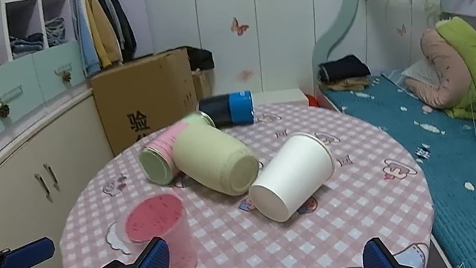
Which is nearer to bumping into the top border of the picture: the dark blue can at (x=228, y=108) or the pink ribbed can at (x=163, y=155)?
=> the dark blue can
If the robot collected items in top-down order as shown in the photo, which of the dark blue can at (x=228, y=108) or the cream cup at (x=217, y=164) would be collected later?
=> the cream cup
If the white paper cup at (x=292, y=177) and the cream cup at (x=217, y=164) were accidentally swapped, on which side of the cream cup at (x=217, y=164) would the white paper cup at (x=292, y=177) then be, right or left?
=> left
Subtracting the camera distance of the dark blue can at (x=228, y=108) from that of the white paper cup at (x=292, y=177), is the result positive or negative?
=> negative
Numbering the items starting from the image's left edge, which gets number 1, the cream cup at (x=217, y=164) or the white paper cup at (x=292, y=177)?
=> the cream cup
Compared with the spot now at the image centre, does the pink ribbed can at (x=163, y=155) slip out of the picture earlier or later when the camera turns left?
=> later
